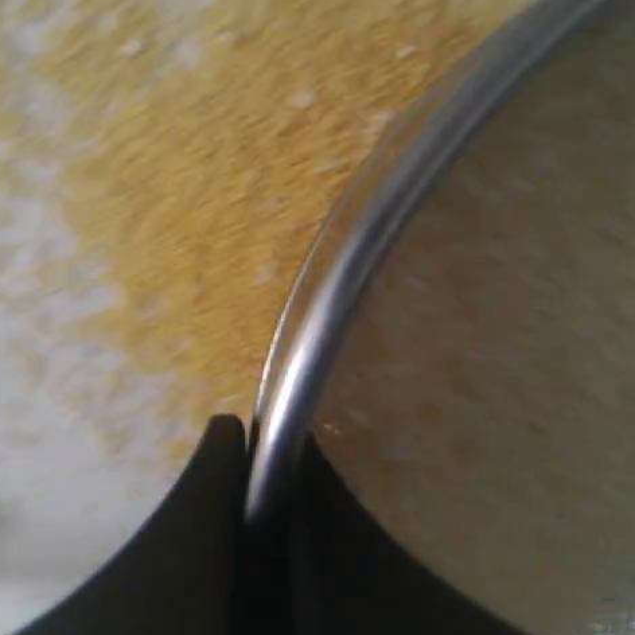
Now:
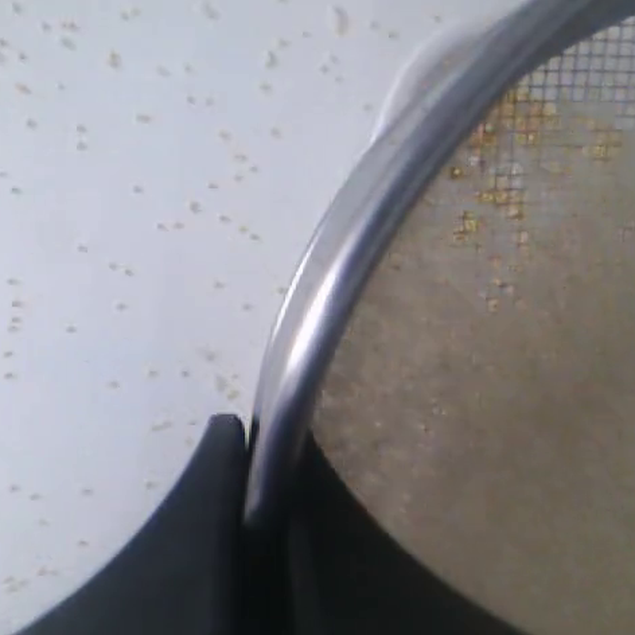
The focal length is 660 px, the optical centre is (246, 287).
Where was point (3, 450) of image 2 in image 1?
out of view
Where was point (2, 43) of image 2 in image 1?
out of view
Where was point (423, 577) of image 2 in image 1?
on the gripper
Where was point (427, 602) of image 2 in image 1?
on the gripper
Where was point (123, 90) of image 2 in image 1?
out of view
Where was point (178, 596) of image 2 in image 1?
on the gripper
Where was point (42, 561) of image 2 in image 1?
out of view
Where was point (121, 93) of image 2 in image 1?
out of view
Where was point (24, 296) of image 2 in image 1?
out of view
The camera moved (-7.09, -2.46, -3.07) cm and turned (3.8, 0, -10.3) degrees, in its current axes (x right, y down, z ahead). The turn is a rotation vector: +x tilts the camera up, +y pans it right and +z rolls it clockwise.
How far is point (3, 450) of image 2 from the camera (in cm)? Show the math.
Match in image 1: out of view, so can't triangulate
Depth: about 19.1 cm
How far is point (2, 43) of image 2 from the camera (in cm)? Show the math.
Match in image 1: out of view, so can't triangulate
Depth: about 17.5 cm
